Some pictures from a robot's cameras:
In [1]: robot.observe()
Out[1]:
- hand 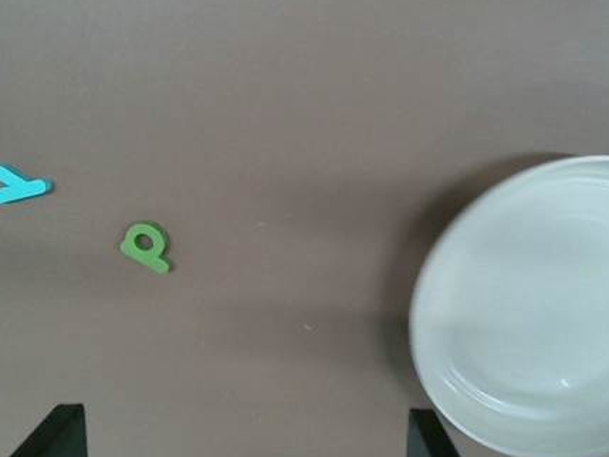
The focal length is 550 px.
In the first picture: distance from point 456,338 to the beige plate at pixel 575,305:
7.7cm
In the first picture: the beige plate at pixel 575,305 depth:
35.0cm
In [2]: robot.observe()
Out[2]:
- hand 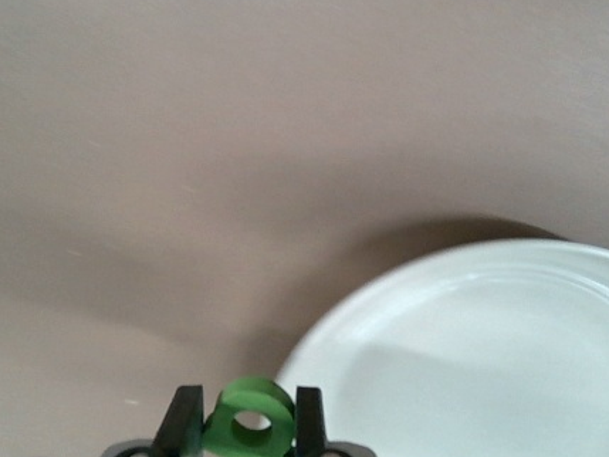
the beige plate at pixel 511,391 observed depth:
23.7cm
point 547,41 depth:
19.7cm
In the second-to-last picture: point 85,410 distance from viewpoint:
37.2cm
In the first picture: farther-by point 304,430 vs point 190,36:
7.3cm
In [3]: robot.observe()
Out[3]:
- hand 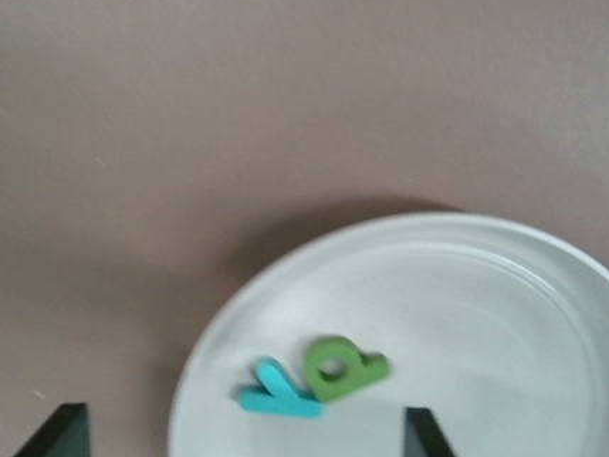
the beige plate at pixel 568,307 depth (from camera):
21.6cm
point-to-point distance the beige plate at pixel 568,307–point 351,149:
10.5cm
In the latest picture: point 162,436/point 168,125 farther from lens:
point 162,436
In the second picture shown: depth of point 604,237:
22.0cm
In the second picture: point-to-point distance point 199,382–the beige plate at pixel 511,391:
13.5cm
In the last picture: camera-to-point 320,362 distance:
22.3cm
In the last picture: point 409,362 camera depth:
22.8cm
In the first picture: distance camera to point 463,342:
35.4cm
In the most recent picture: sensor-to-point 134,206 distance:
21.3cm
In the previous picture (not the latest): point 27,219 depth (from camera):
22.1cm
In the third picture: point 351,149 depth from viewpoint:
21.0cm
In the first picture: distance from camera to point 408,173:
32.9cm
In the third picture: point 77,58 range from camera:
19.8cm
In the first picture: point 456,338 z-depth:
35.2cm
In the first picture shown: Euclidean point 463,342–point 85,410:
25.7cm
